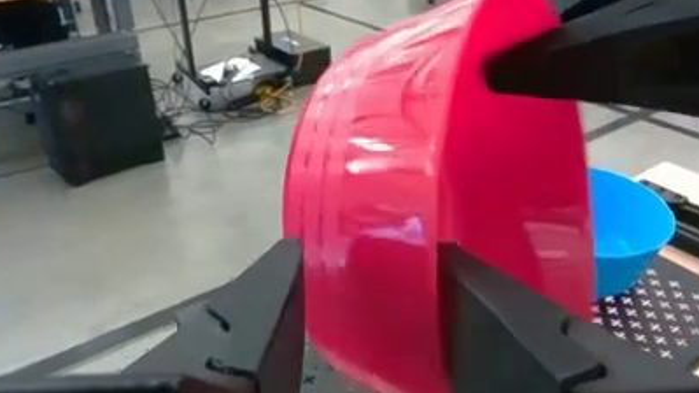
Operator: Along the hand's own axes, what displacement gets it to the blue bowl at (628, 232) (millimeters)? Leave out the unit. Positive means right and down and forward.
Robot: [213, 131, 277]
